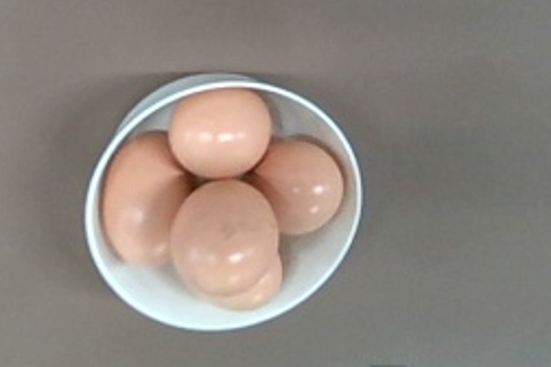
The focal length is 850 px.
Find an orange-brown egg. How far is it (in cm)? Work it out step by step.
Pixel: (296, 173)
Opposite edges: (276, 145), (325, 222)
Size in the image = sqrt((325 - 276)^2 + (222 - 145)^2) = 91 px
Physical size ≈ 3.9 cm
Depth = focal length * physical size / size in the image = 850 * 3.9 / 91 = 36.4 cm
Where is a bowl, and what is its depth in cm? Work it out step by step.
Pixel: (149, 291)
Opposite edges: (164, 322), (282, 88)
Size in the image = sqrt((282 - 164)^2 + (322 - 88)^2) = 262 px
Physical size ≈ 11.6 cm
Depth = focal length * physical size / size in the image = 850 * 11.6 / 262 = 37.6 cm
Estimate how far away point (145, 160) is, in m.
0.357
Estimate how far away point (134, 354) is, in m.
0.431
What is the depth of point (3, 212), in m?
0.395
